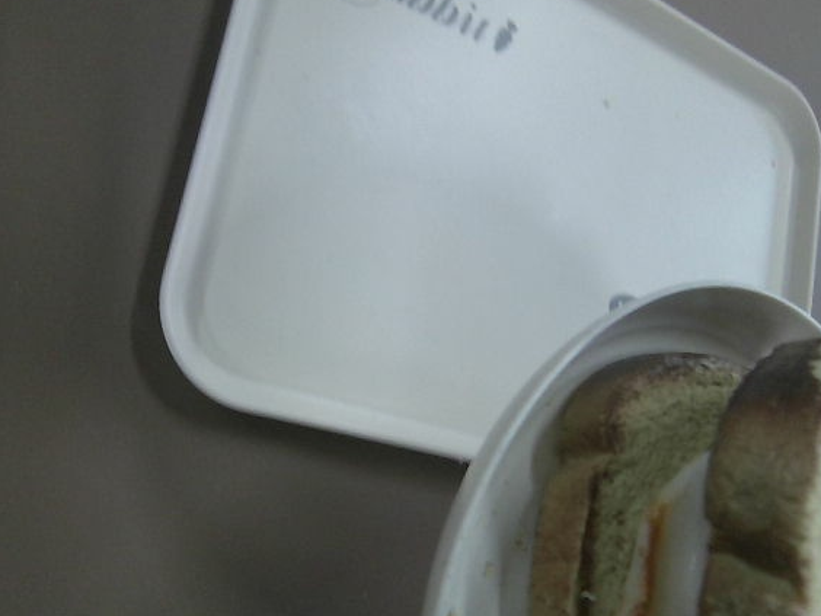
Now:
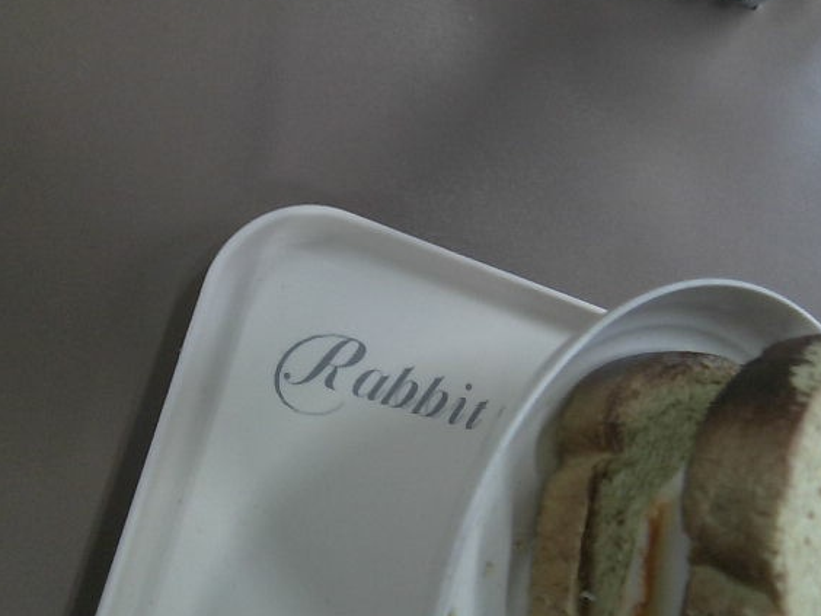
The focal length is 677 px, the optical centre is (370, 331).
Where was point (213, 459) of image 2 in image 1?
[283, 35]
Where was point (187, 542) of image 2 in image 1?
[266, 97]
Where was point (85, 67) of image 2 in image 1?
out of view
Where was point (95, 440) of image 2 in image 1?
[190, 5]
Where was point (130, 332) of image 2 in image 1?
out of view
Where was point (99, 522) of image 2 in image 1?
[197, 69]
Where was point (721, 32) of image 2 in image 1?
out of view
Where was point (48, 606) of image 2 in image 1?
[161, 129]
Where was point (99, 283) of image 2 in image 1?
out of view
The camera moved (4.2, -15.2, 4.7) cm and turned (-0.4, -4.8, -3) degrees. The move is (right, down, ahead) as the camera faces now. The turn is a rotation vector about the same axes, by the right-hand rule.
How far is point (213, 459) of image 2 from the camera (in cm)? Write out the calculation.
Match in image 1: (283, 35)
Lens distortion: small
Corrected for the turn = (283, 35) rotated by (0.4, 4.8, 3) degrees = (356, 29)
Disparity in y = 29 − 459 = -430 px
Pixels from centre = 29 − 331 = -302 px
Depth = (focal length × move down − pixels from centre × move ahead) ÷ disparity = (677 × (-15.2) − (-302) × 4.7) ÷ (-430) = (-10290.4 − (-1419.4)) ÷ (-430) = -8871 ÷ (-430) = 20.6 cm
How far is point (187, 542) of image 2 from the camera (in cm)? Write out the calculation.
Match in image 1: (266, 97)
Lens distortion: small
Corrected for the turn = (266, 97) rotated by (0.4, 4.8, 3) degrees = (336, 90)
Disparity in y = 90 − 542 = -452 px
Pixels from centre = 90 − 331 = -241 px
Depth = (focal length × move down − pixels from centre × move ahead) ÷ disparity = (677 × (-15.2) − (-241) × 4.7) ÷ (-452) = (-10290.4 − (-1132.7)) ÷ (-452) = -9157.7 ÷ (-452) = 20.3 cm
